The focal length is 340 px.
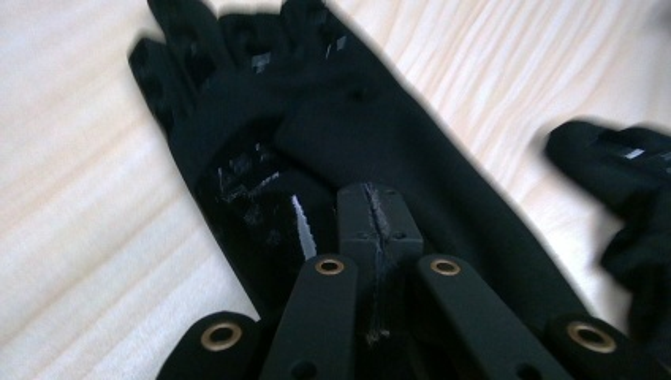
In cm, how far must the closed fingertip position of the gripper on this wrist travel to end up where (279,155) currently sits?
3.5

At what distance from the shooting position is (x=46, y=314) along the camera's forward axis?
107mm

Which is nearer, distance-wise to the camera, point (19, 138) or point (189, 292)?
point (189, 292)

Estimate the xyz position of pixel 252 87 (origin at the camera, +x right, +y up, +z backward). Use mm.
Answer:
(-33, 41, -136)

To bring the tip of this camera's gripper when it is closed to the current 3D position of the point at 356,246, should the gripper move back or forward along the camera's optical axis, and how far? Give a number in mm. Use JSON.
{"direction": "back", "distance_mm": 36}

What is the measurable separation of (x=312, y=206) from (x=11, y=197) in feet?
0.364

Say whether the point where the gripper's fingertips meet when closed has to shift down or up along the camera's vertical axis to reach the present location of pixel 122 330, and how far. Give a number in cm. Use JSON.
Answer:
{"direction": "down", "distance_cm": 3.6}

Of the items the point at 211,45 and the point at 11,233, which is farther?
the point at 211,45

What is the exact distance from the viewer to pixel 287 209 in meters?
0.104

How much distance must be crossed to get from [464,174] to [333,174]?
1.88 inches

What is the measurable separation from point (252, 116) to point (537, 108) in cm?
13.2

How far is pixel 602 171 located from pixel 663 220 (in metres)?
0.026

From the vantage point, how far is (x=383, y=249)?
7.8cm

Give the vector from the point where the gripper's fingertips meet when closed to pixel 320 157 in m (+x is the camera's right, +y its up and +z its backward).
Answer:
(-0.015, 0.019, -0.009)

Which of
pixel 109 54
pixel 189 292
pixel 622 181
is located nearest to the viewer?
pixel 189 292

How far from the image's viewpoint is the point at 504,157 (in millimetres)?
148

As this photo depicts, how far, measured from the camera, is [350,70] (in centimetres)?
15.5

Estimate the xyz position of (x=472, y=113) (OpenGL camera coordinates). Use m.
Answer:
(0.063, 0.035, -0.158)

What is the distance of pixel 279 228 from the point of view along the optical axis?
3.95 inches

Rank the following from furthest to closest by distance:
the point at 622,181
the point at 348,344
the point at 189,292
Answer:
1. the point at 622,181
2. the point at 189,292
3. the point at 348,344

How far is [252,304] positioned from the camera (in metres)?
0.094

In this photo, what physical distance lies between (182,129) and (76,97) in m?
0.064

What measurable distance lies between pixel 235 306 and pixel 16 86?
139 millimetres

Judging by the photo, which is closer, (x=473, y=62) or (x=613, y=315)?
(x=613, y=315)

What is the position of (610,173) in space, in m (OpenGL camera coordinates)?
(0.108, 0.007, -0.135)

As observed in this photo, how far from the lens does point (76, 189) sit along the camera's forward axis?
4.97 inches

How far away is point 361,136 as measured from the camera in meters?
0.135
